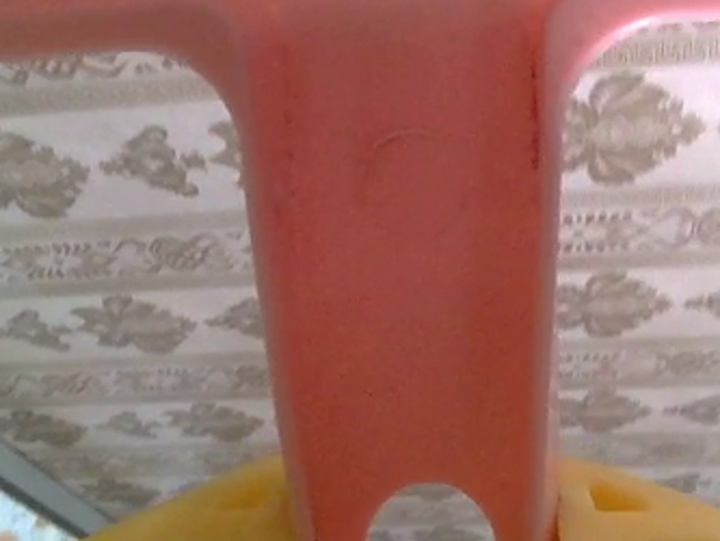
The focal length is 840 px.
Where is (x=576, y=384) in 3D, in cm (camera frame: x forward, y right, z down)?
(53.9, 13.8, 7.2)

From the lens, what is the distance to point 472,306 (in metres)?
0.07

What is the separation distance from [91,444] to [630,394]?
40.5cm

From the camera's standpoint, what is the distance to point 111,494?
77.3 cm

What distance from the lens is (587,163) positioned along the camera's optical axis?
36.0 cm

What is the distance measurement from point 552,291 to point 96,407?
1.928 feet

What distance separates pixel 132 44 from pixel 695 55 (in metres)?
0.28

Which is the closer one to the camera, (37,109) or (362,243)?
(362,243)

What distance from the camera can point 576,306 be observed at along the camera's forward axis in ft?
1.51

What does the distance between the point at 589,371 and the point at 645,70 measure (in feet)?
0.84

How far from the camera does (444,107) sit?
0.207 feet

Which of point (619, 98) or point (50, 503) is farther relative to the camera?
point (50, 503)

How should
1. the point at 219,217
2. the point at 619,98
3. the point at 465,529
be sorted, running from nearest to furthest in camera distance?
1. the point at 619,98
2. the point at 219,217
3. the point at 465,529

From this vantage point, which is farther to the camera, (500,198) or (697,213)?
(697,213)

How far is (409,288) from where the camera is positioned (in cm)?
6.9

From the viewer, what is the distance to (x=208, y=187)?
39.4cm

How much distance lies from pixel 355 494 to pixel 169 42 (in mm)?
41

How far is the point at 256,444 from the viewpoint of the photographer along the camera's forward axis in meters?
0.66

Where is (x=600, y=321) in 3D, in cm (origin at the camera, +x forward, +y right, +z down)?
(47.1, 13.5, 2.8)

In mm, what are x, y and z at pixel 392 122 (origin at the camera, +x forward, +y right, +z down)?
(64, 3, -11)

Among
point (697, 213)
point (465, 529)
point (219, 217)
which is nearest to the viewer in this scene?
point (697, 213)

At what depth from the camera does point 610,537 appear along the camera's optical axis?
74mm

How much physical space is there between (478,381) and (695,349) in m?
0.46
